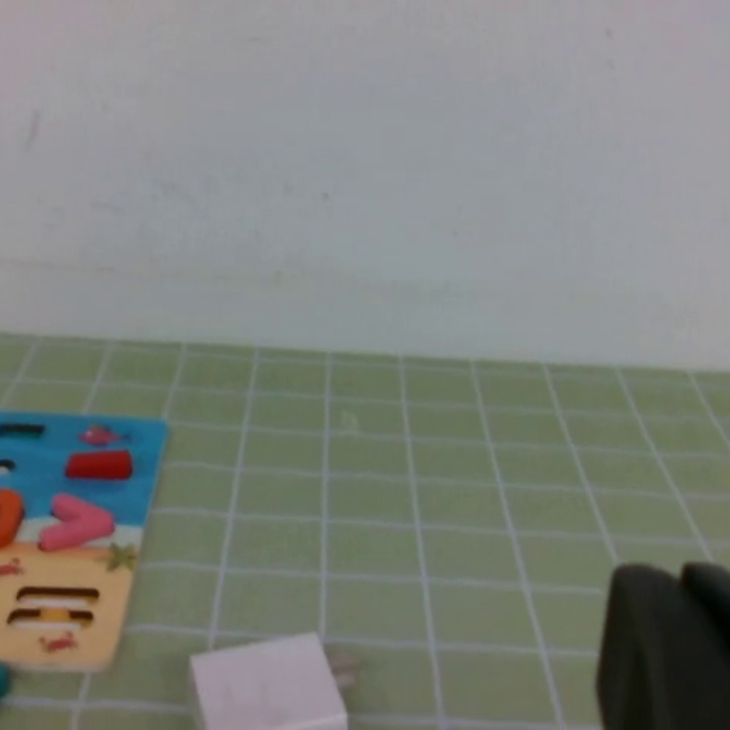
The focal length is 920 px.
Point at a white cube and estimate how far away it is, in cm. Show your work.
Position in the image: (269, 685)
Edges: (192, 682), (335, 682)
Size in pixels = 335 - 192 = 143 px
Actual size ≈ 5.5 cm
Distance from the camera = focal length · actual size / size in pixels = 920 · 5.5 / 143 = 35.4 cm
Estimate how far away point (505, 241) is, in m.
0.598
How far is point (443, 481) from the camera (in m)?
0.520
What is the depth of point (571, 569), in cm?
46.6
